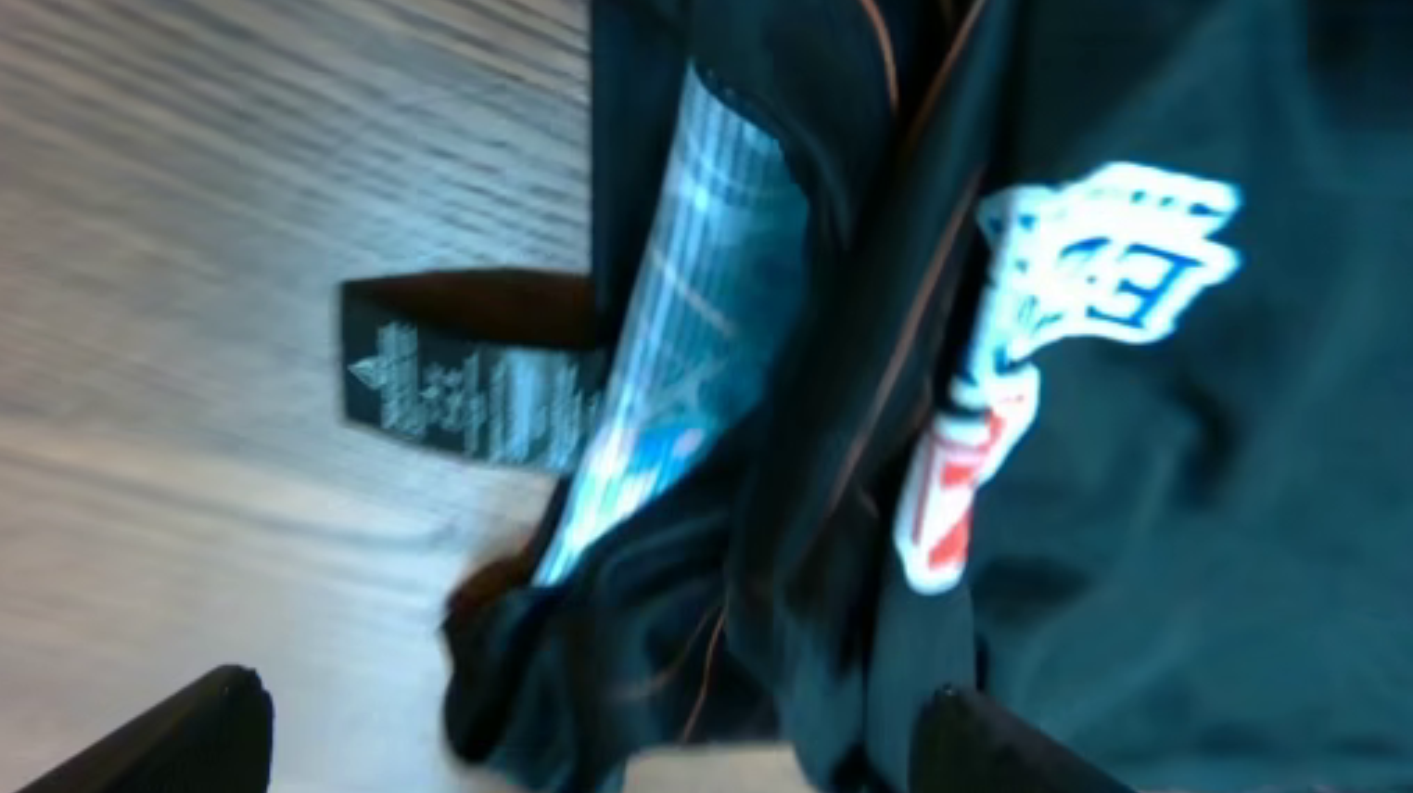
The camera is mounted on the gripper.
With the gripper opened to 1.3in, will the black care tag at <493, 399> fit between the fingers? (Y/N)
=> N
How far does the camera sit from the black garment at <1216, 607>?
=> 15.5cm
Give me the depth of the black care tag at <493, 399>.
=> 14.9cm
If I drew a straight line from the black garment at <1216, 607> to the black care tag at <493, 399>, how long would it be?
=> 13.0cm
